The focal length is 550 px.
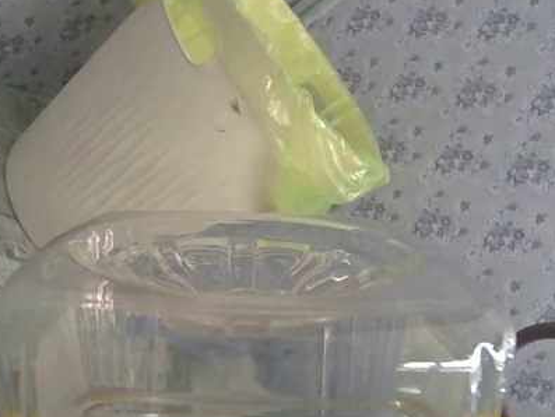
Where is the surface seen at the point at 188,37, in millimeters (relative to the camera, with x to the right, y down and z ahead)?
(-70, -132, 426)

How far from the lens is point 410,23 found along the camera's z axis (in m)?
0.753

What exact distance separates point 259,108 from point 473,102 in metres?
0.398

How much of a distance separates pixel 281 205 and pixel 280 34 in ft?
0.841

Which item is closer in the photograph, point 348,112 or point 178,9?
point 178,9

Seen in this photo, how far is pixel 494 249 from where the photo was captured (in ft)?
2.265

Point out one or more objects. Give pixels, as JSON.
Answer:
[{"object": "clear ribbed bottle", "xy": [252, 370]}]

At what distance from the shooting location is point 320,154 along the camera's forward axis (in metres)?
0.440

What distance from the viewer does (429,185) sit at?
0.730m

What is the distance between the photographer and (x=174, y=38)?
432 mm

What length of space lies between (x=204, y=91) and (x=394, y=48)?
41.5 centimetres

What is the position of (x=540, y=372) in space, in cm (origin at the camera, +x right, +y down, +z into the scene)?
(30.2, 19.0, 64.8)

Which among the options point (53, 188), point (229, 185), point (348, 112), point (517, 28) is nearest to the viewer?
point (229, 185)

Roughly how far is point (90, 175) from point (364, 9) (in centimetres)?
48.1

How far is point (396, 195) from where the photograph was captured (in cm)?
74.7

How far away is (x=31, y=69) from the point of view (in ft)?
2.126

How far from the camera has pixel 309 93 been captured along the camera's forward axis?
2.127 ft

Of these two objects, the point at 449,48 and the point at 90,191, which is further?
the point at 449,48
